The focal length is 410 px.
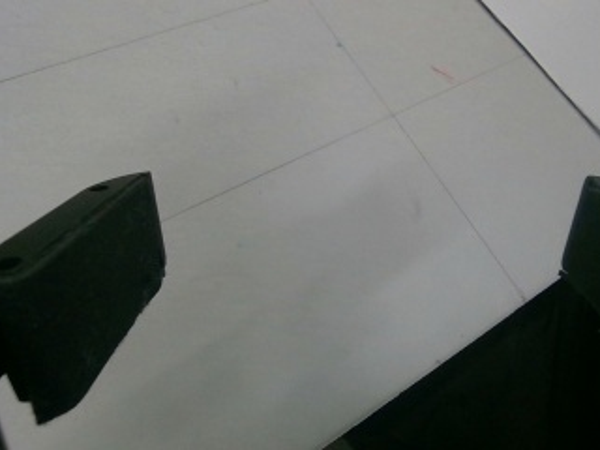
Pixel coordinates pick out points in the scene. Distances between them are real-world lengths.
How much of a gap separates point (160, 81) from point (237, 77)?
0.04 meters

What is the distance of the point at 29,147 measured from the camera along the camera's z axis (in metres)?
0.18

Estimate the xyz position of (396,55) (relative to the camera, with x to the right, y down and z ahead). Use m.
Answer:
(0.052, -0.090, 0.212)

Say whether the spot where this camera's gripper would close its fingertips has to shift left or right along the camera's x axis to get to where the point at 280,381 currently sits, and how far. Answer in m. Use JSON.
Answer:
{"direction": "left", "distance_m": 0.021}

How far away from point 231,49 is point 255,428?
17.0 centimetres

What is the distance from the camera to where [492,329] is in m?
0.16

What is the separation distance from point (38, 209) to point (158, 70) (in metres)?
0.08

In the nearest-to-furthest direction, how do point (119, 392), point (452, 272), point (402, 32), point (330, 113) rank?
point (119, 392) < point (452, 272) < point (330, 113) < point (402, 32)

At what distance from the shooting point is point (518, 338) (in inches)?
6.42

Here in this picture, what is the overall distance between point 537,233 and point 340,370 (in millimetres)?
112

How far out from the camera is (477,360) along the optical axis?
159 mm

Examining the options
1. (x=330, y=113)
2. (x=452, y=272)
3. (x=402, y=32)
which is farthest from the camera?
(x=402, y=32)

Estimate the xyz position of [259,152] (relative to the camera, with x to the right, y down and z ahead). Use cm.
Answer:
(-1.8, -3.2, 18.5)

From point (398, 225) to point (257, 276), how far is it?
0.07 metres

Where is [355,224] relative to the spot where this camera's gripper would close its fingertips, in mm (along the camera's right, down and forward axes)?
(10, 4, 69)

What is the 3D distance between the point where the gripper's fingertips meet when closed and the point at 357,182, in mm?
79

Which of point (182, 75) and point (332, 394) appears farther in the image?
point (182, 75)

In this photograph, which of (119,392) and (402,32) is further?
(402,32)

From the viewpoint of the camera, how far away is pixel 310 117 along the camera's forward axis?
0.19m

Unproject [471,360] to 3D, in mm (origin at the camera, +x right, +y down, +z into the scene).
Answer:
(69, 55, 159)

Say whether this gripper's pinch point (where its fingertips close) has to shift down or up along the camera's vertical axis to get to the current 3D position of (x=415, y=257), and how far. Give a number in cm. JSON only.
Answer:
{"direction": "down", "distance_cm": 1.9}

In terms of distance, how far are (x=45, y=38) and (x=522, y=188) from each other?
23.5 centimetres

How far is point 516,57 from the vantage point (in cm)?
21.9

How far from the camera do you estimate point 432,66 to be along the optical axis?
0.21 meters

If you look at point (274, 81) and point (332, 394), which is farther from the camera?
point (274, 81)

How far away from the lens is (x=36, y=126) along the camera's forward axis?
0.592ft

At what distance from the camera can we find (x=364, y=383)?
0.15 metres
